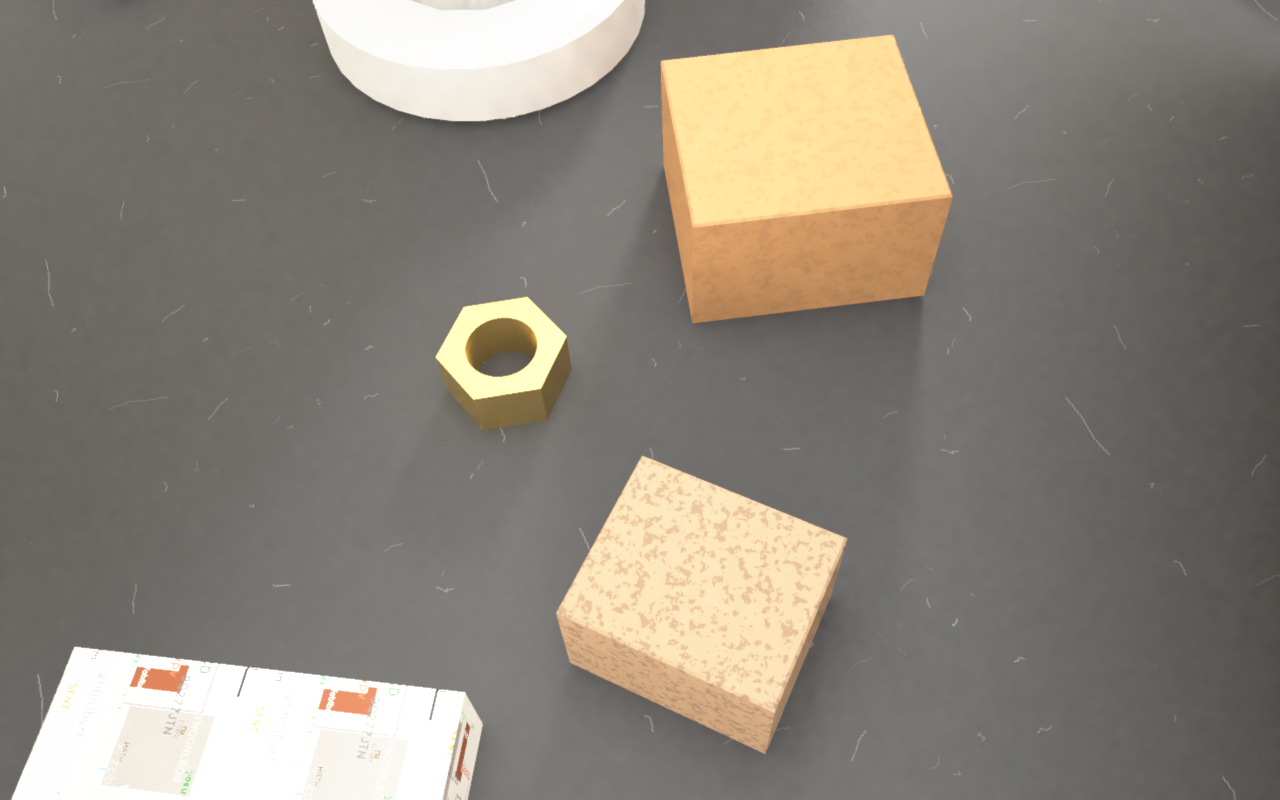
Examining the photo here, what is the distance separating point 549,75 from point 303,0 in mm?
143

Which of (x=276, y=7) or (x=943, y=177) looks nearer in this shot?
(x=943, y=177)

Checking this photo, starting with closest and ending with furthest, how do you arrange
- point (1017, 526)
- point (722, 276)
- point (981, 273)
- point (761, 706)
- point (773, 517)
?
point (761, 706) < point (773, 517) < point (1017, 526) < point (722, 276) < point (981, 273)

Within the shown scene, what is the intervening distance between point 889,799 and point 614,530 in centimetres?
10.8

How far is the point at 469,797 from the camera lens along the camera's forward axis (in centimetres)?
31.1

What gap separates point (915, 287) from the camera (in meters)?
0.393

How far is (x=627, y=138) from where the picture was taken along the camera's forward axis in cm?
44.7

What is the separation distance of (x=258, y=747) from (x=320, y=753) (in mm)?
17

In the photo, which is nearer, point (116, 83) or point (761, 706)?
point (761, 706)

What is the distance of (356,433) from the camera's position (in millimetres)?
377

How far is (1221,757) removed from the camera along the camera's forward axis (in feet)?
1.012

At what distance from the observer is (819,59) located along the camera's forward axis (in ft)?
1.278

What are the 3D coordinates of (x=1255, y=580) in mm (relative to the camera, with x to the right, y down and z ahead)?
(189, 55, 336)

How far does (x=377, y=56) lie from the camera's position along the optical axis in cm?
43.3

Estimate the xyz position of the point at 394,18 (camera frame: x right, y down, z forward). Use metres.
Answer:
(-0.099, -0.153, 0.439)

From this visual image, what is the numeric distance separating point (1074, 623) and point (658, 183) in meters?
0.222

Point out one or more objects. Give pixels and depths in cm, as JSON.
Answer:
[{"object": "nut", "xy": [495, 338], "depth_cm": 38.4}]

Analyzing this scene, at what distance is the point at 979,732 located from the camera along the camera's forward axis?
31.5 cm
